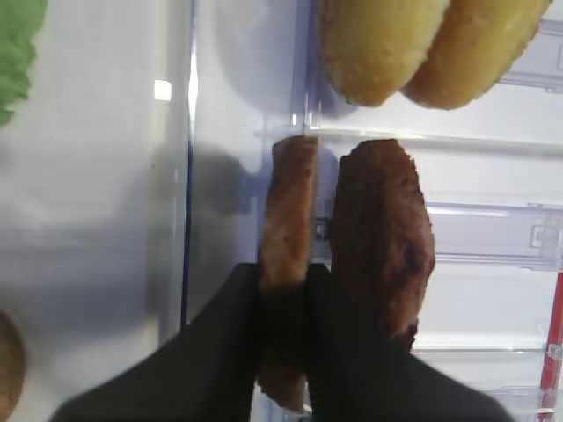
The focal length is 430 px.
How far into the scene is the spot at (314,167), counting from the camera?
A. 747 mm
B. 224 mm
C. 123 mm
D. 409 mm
C. 123 mm
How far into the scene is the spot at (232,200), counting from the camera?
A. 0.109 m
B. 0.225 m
B. 0.225 m
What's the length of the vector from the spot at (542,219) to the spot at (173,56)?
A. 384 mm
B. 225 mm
B. 225 mm
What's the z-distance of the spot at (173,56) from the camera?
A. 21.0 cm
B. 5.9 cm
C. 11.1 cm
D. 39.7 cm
A. 21.0 cm
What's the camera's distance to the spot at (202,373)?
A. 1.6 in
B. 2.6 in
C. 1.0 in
B. 2.6 in
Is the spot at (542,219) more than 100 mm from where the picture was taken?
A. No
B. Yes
B. Yes
